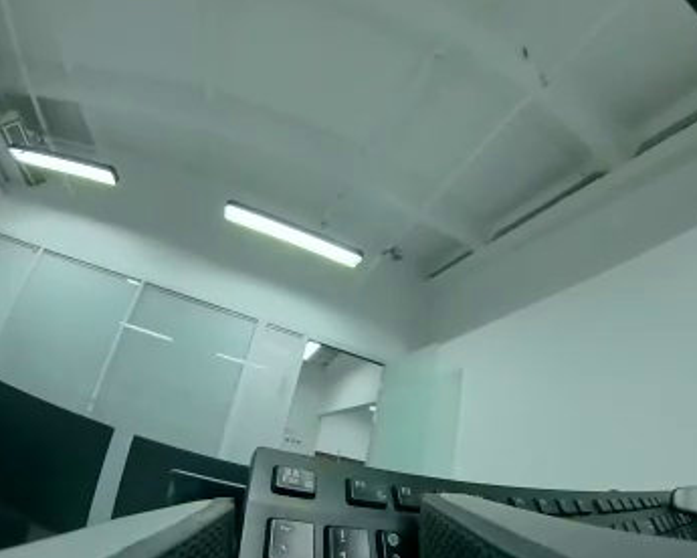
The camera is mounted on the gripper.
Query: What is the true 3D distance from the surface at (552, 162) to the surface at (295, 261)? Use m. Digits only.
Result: 2.54
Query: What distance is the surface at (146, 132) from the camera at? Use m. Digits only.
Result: 2.57
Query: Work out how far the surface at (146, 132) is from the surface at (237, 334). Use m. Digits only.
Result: 2.19
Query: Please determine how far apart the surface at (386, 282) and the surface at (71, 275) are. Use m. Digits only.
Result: 3.33
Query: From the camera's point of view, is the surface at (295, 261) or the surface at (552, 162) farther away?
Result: surface at (295, 261)
